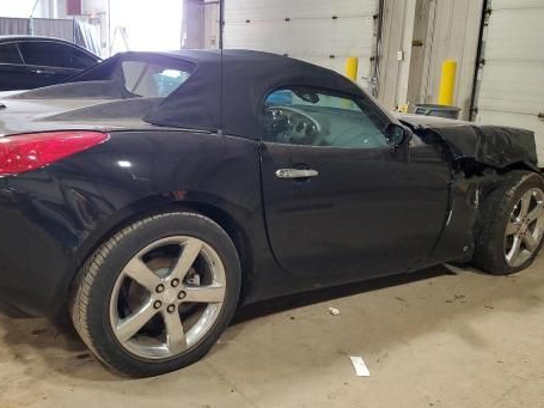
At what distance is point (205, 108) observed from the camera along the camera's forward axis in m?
2.51

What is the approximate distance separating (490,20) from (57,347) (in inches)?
337

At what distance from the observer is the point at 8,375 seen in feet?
7.71

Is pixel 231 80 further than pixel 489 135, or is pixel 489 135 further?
pixel 489 135

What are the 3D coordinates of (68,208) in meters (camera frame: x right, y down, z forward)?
(-0.73, 0.02, 2.04)

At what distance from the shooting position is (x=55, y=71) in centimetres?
824

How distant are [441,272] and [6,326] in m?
2.66

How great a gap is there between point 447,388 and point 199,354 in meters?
1.07

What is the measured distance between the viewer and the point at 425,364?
2702 millimetres

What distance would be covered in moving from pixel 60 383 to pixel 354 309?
1598 mm

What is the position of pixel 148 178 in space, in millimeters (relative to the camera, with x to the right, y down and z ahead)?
(-471, -96, 2198)

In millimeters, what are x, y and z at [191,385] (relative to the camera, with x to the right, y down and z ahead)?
(-330, 748, 2368)

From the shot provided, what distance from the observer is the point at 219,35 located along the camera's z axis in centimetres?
1478

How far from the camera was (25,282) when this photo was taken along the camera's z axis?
6.83 ft

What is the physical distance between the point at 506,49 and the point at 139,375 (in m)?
8.31

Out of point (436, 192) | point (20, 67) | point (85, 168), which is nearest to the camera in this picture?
point (85, 168)

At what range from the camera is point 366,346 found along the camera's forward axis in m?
2.83

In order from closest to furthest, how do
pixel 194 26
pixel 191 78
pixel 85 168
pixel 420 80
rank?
pixel 85 168 → pixel 191 78 → pixel 420 80 → pixel 194 26

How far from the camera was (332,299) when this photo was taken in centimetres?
331

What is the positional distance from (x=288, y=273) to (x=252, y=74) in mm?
935

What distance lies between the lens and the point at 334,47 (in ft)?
38.2

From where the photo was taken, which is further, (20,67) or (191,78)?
(20,67)
